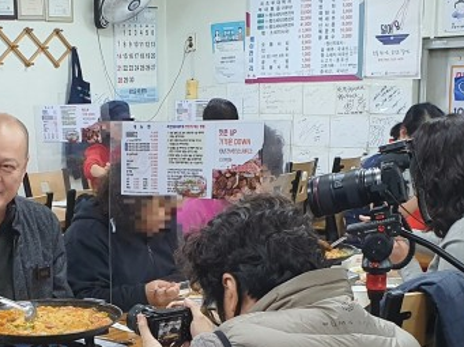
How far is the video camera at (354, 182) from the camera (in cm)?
227.0
